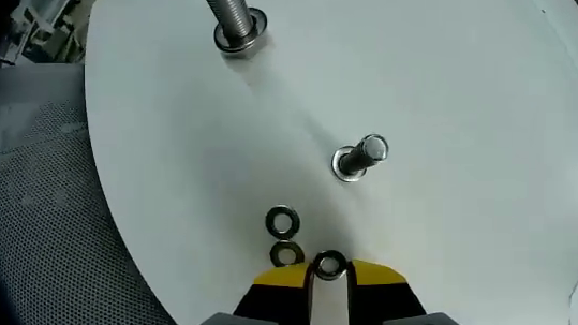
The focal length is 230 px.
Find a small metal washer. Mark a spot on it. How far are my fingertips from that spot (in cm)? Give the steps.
Where the fingertips would meet: pixel (338, 255), depth ~ 12.8 cm
Small metal washer: pixel (280, 209), depth ~ 12.3 cm
Ahead = object depth - fingertip depth = 12.3 - 12.8 = -0.5 cm
Right of the fingertips ~ -3.3 cm
Down from the fingertips ~ -2.9 cm
Total distance = sqrt(ahead**2 + right**2 + down**2) = sqrt((-0.5)**2 + (-3.3)**2 + (-2.9)**2) = 4.4 cm
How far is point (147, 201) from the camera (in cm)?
12.3
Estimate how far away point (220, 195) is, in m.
0.12
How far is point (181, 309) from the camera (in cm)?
11.4
